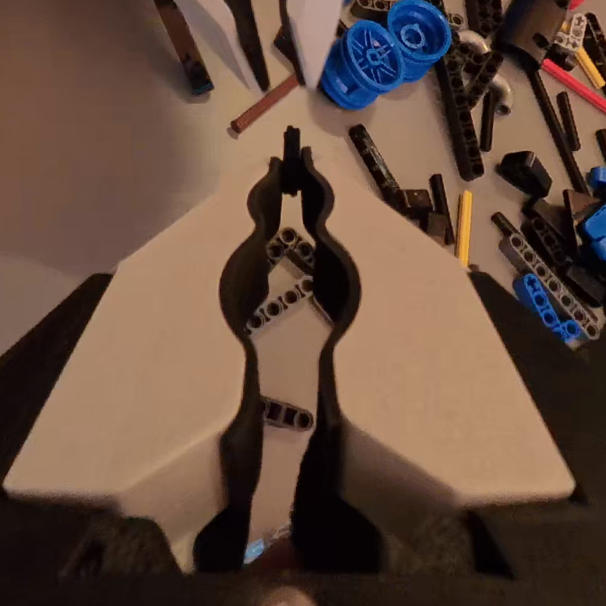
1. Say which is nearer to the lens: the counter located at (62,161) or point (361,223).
point (361,223)
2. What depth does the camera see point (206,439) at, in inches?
3 in
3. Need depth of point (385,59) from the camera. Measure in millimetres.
234 mm
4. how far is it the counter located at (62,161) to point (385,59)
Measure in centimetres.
13 cm
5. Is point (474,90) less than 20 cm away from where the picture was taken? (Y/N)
N
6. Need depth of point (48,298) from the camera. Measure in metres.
0.19 m
